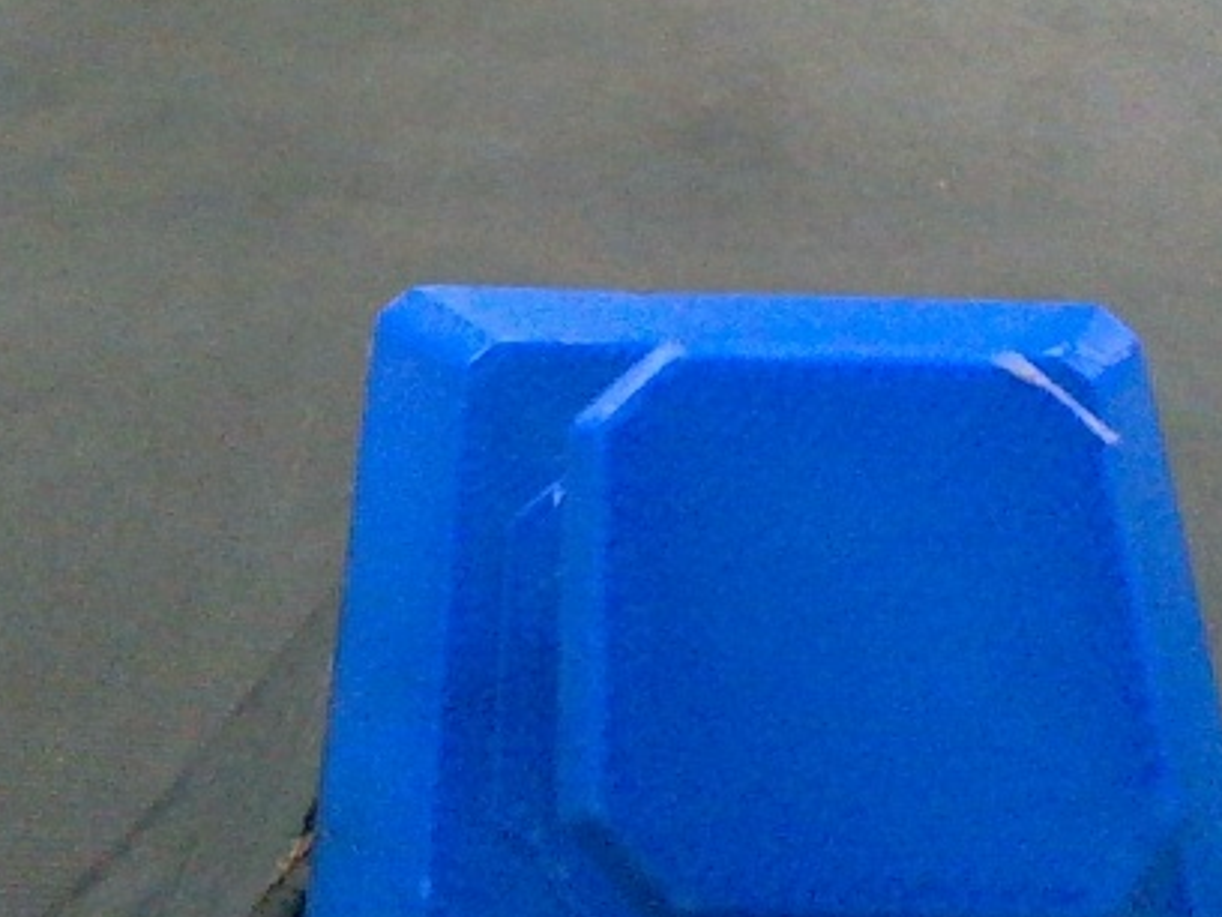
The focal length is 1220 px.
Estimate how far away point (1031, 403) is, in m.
0.067
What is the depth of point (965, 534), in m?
0.065
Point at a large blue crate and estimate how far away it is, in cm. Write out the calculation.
Location: (852, 633)
Opposite edges: (342, 636), (1199, 636)
Span in the image = 1199 - 342 = 857 px
True span ~ 4.6 cm
Distance from the camera = focal length * true span / span in the image = 1220 * 4.6 / 857 = 6.5 cm
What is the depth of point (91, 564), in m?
0.405
